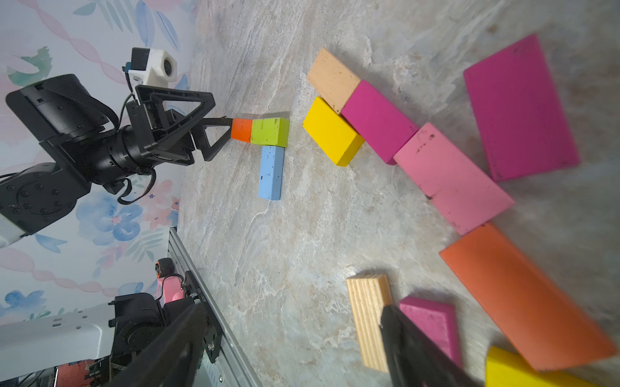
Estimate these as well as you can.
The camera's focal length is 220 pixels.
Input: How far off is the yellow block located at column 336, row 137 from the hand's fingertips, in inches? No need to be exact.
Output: around 5in
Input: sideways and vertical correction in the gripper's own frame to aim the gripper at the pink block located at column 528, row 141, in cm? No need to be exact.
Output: right 11cm / up 6cm
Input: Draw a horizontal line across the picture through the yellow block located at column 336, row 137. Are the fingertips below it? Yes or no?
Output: yes
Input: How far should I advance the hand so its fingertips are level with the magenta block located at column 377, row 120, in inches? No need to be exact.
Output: around 4in
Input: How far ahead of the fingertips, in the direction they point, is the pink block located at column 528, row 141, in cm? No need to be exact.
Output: around 4cm
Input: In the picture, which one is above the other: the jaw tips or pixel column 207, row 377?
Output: the jaw tips
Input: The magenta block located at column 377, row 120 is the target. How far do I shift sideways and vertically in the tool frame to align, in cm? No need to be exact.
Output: right 6cm / up 6cm
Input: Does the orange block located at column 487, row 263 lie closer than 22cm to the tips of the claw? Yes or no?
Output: yes
